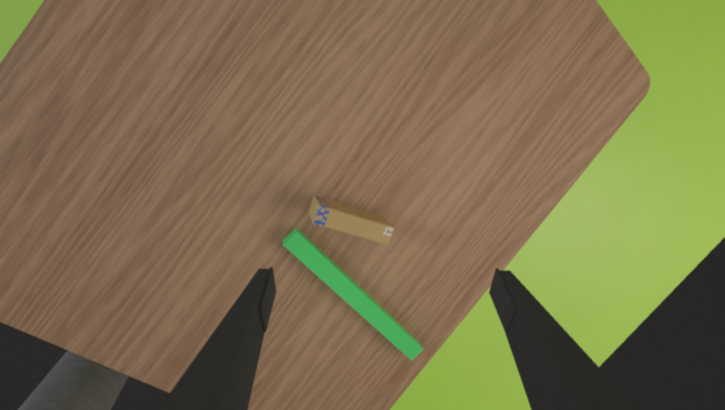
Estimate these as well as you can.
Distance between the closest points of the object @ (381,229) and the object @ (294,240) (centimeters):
1.6 centimetres
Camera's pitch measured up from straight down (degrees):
20 deg
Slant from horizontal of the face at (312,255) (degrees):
0 deg
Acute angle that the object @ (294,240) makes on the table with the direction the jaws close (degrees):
48 deg
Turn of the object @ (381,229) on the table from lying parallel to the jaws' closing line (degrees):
20 deg
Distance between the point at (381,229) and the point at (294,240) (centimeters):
6.9 centimetres
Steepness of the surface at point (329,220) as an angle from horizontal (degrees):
0 deg
